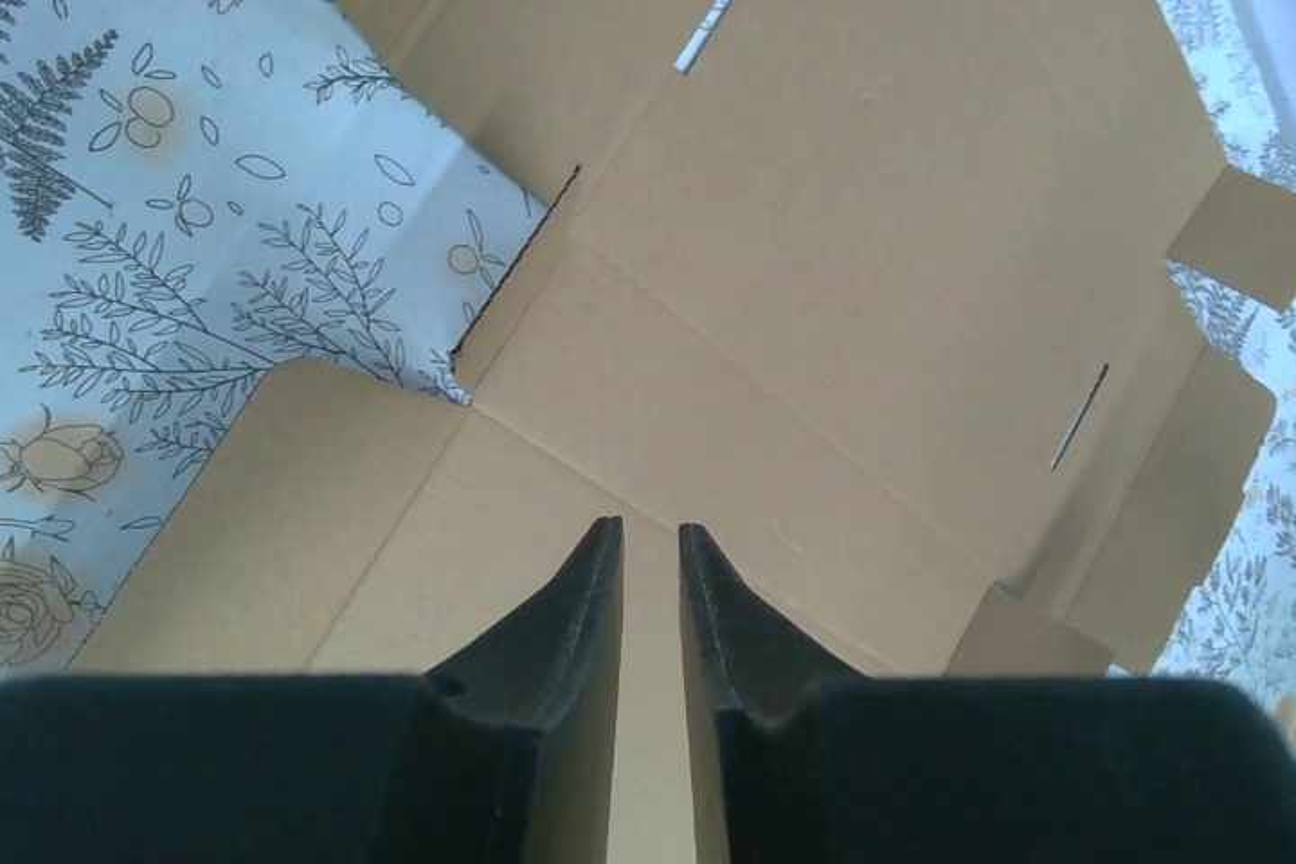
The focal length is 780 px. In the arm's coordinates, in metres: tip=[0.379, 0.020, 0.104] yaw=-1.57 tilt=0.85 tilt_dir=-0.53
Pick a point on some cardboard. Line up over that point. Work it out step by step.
Cardboard: pixel (834, 342)
Going straight down, the gripper lands at: (495, 456)
Offset right in the picture ≈ 0.129 m
Offset up in the picture ≈ 0.032 m
Picture right, in the arm's axes = (cos(yaw), sin(yaw)) = (cos(-1.57), sin(-1.57)) = (0.001, -1.000)
Picture up, in the arm's axes = (-sin(yaw), cos(yaw)) = (1.000, 0.001)
Move = offset right × picture right + offset up × picture up = 0.129 × (0.001, -1.000) + 0.032 × (1.000, 0.001) = (0.032, -0.129) m
New position = tip + move = (0.379, 0.020) + (0.032, -0.129) = (0.411, -0.109) m
Distance to move = √(0.032² + (-0.129)²) = 0.133 m
Lined up to begin with (within 0.02 m)? 0.133 ≥ 0.02, so no
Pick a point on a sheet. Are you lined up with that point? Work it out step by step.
Sheet: pixel (198, 211)
Going straight down, the gripper lands at: (495, 456)
Offset right in the picture ≈ -0.072 m
Offset up in the picture ≈ 0.067 m
Picture right, in the arm's axes = (cos(yaw), sin(yaw)) = (cos(-1.57), sin(-1.57)) = (0.001, -1.000)
Picture up, in the arm's axes = (-sin(yaw), cos(yaw)) = (1.000, 0.001)
Move = offset right × picture right + offset up × picture up = -0.072 × (0.001, -1.000) + 0.067 × (1.000, 0.001) = (0.067, 0.072) m
New position = tip + move = (0.379, 0.020) + (0.067, 0.072) = (0.446, 0.092) m
Distance to move = √(0.067² + 0.072²) = 0.098 m
Lined up (within 0.02 m)? 0.098 ≥ 0.02, so no
